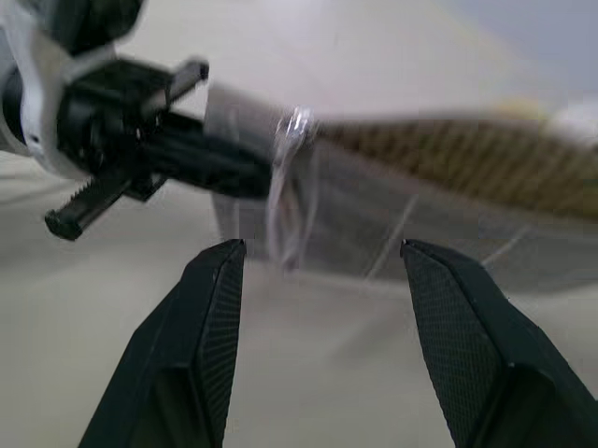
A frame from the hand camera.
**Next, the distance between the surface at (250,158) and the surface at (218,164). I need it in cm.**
1.5 cm.

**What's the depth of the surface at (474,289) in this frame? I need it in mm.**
69 mm.

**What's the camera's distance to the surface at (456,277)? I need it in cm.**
7.3 cm.

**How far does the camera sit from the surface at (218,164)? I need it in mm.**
164 mm.

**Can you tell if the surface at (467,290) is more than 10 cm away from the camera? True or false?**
False.

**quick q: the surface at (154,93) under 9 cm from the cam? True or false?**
False.

